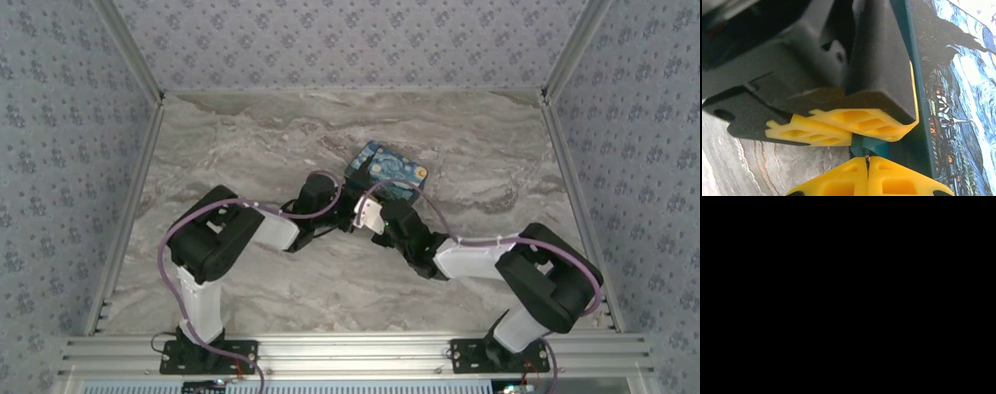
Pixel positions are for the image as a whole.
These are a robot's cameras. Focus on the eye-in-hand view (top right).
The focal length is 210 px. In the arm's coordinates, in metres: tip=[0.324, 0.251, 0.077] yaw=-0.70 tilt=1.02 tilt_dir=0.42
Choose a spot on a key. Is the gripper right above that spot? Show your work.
Key: pixel (868, 157)
Where the gripper would land: (815, 174)
Error right in the picture ≈ -0.003 m
Error up in the picture ≈ 0.004 m
Picture right, in the arm's axes = (cos(yaw), sin(yaw)) = (cos(-0.70), sin(-0.70)) = (0.765, -0.644)
Picture up, in the arm's axes = (-sin(yaw), cos(yaw)) = (0.644, 0.765)
Move = error right × picture right + error up × picture up = -0.003 × (0.765, -0.644) + 0.004 × (0.644, 0.765) = (0.000, 0.005) m
Goal = tip + move = (0.324, 0.251) + (0.000, 0.005) = (0.324, 0.256) m
Length of the move = √(0.000² + 0.005²) = 0.005 m
Lined up (within 0.02 m)? 0.005 < 0.02, so yes
